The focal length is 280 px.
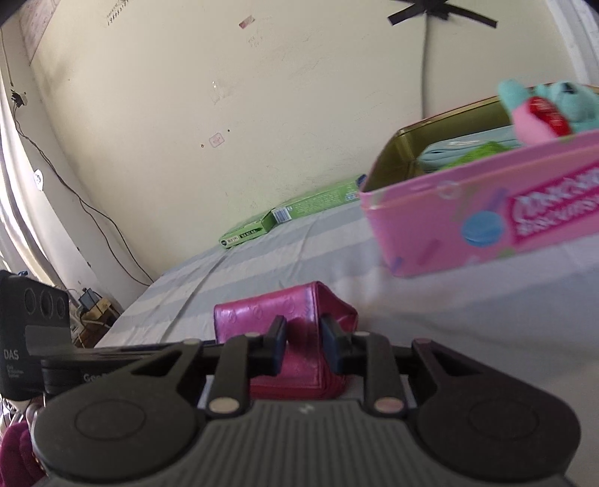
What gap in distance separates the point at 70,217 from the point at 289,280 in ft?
2.71

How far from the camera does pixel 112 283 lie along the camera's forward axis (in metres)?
0.75

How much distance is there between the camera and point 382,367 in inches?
2.93

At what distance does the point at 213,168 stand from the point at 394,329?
0.53m

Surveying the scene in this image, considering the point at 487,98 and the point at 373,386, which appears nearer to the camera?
the point at 373,386

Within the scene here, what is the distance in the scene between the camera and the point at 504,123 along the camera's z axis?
0.32 metres

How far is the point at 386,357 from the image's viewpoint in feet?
0.26

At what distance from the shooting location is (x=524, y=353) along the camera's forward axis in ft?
0.34

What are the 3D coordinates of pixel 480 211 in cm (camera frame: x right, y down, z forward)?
(10.6, -3.0, 14.9)

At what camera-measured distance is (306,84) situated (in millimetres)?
424

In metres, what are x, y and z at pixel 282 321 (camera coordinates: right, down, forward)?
(-0.012, 0.029, 0.129)

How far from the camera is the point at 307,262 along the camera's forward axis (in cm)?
31.8

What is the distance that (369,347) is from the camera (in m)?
0.09

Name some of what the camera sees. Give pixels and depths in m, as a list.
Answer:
- wallet (296, 337): 0.142 m

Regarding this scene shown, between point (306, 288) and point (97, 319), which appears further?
point (97, 319)

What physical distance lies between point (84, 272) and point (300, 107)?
0.83 metres

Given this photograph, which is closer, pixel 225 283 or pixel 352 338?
pixel 352 338

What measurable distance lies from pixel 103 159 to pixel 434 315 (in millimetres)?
875
